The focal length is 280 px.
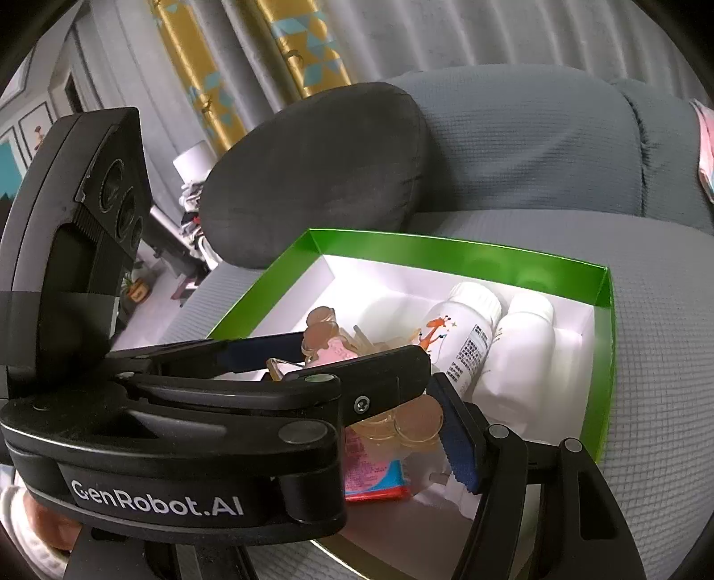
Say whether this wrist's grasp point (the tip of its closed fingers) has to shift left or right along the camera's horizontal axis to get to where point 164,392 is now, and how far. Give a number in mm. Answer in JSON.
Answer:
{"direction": "left", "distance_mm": 44}

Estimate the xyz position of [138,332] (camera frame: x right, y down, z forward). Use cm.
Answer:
(-146.1, 18.9, 142.0)

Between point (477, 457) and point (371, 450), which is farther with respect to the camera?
point (371, 450)

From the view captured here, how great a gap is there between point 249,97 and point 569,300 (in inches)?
40.32

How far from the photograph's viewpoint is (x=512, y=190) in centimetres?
33.2

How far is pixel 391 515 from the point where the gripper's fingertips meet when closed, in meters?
0.094

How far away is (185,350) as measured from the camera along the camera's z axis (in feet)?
0.335

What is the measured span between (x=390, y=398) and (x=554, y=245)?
0.279 metres

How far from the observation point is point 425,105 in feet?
1.055

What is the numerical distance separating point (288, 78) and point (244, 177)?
628mm

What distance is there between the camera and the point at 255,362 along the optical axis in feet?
0.441

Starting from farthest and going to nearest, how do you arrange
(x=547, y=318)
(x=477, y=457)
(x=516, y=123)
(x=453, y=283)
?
(x=516, y=123), (x=453, y=283), (x=547, y=318), (x=477, y=457)

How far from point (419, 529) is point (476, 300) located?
0.150 m

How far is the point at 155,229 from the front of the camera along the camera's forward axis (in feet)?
3.163

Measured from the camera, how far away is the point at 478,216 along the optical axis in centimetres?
32.3

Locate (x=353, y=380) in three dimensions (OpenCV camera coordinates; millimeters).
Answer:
(-1, 21, 75)

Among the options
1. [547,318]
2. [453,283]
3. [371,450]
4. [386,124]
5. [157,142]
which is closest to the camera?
[371,450]

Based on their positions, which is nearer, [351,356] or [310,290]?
[351,356]

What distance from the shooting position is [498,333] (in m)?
0.157

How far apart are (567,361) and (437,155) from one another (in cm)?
32.5

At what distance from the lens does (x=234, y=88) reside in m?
0.659

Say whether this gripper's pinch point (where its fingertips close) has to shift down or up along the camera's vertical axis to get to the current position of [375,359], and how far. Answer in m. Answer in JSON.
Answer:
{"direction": "up", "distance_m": 0.020}

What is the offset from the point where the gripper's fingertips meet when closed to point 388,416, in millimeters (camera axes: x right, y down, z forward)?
(12, 9, -24)

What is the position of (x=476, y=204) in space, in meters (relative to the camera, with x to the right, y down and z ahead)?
(0.182, -0.150, 0.369)

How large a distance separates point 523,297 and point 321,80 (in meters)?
0.882

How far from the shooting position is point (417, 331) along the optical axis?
17.6cm
